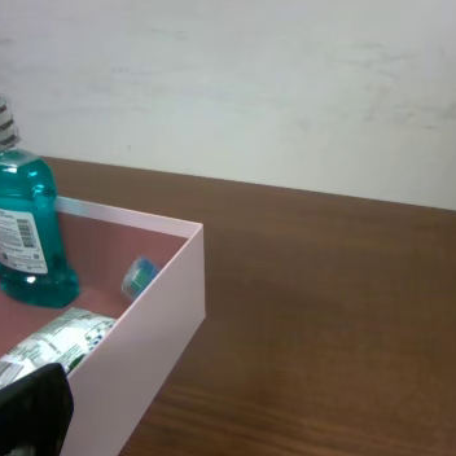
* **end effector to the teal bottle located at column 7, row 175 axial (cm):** 21.6
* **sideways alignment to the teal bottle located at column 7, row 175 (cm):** left 19.2
